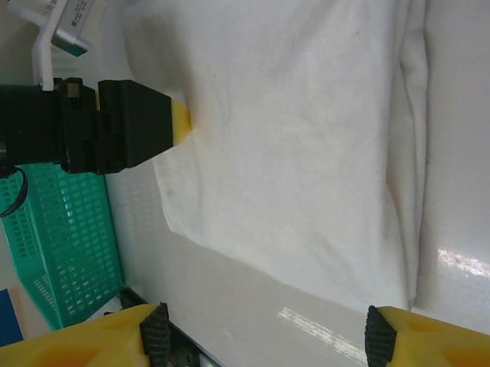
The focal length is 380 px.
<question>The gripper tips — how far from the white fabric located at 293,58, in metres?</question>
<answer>0.159</answer>
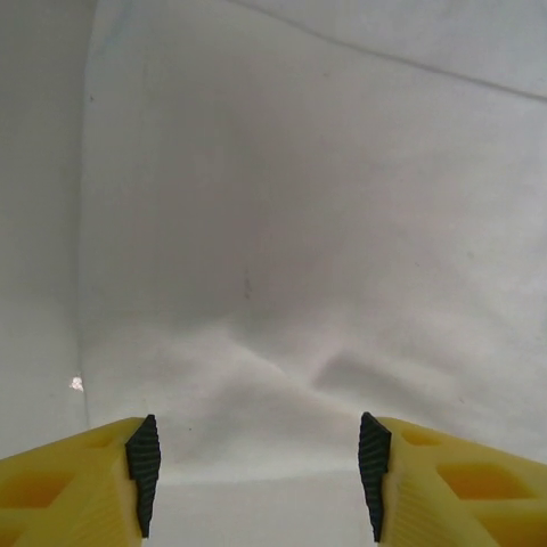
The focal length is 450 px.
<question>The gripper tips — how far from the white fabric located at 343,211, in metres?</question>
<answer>0.067</answer>
